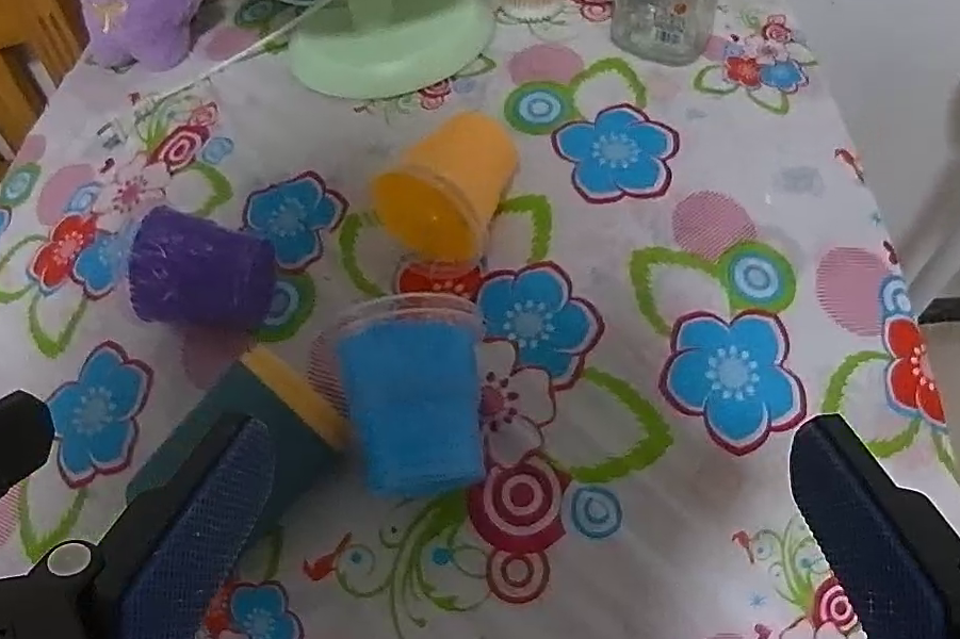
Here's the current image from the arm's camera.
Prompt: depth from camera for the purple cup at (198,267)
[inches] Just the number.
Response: 12.8

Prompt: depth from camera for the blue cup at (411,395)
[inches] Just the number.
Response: 11.2

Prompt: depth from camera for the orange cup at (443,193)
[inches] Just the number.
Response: 13.1

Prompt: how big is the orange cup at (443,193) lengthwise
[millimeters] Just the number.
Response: 91

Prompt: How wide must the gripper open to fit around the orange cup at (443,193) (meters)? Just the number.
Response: 0.062

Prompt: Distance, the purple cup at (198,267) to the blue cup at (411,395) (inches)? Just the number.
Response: 5.7

